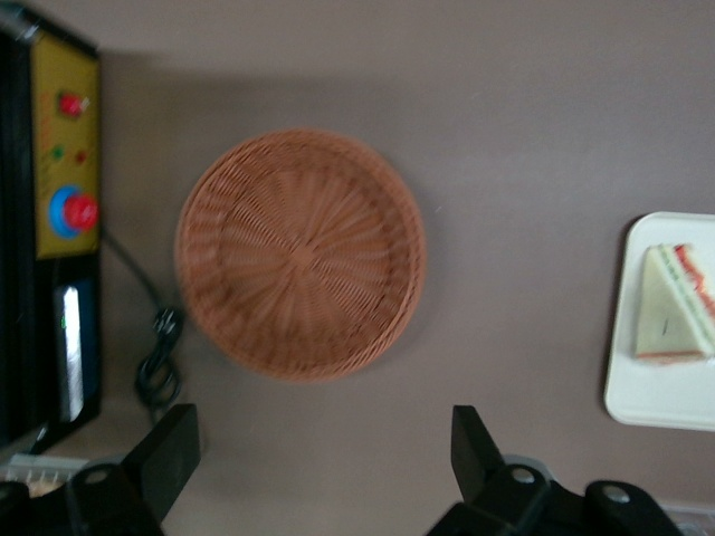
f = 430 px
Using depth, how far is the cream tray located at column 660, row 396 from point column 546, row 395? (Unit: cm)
14
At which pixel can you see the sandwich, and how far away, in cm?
column 675, row 307, 52 centimetres
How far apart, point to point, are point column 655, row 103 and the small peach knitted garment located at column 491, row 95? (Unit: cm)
Not in frame.
